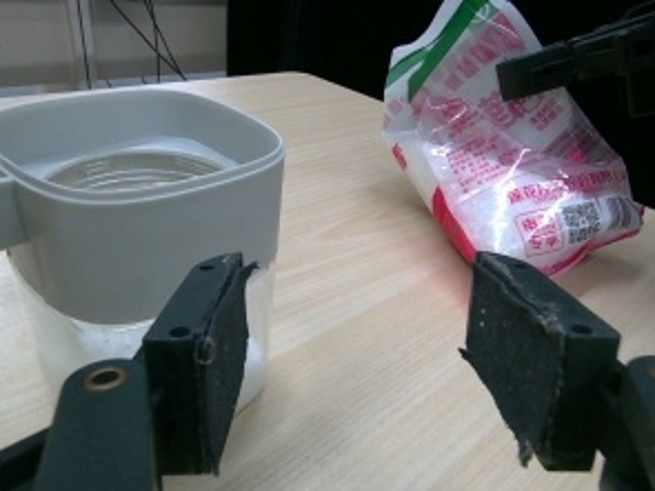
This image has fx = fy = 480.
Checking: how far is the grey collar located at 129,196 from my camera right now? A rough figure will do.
11 centimeters

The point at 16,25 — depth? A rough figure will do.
138 centimeters

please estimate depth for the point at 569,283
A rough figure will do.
30 centimeters

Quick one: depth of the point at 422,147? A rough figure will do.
32 centimeters

